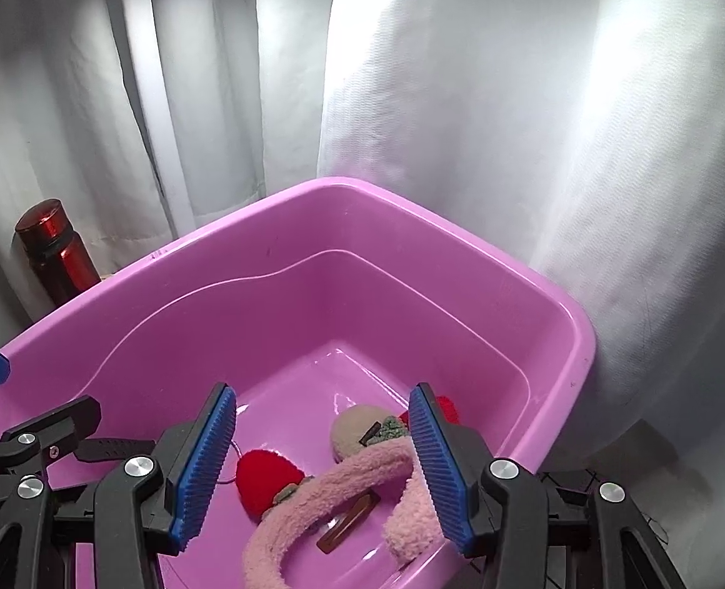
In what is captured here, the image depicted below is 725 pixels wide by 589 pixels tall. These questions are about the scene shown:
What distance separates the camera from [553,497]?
0.239 ft

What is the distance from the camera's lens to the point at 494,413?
0.925 ft

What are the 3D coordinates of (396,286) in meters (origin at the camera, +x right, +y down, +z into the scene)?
(0.028, -0.006, 0.318)

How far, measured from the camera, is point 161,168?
0.375m

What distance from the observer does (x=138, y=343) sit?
0.245m

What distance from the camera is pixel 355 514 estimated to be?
27.8 centimetres

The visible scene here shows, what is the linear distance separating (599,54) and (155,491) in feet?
0.893

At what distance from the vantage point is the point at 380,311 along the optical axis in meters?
0.345

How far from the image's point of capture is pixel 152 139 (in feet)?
1.138

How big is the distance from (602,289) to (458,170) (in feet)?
0.563

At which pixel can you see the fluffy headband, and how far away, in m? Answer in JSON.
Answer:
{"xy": [320, 509], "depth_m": 0.255}

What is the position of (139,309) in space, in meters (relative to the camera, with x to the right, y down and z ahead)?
(-0.154, 0.010, 0.235)

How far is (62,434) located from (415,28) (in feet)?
0.970

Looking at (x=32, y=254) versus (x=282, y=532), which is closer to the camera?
(x=282, y=532)

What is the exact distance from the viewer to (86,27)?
9.38 inches

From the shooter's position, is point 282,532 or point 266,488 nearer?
point 282,532

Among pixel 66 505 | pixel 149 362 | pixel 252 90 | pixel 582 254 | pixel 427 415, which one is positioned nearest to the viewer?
pixel 66 505

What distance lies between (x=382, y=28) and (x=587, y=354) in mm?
234
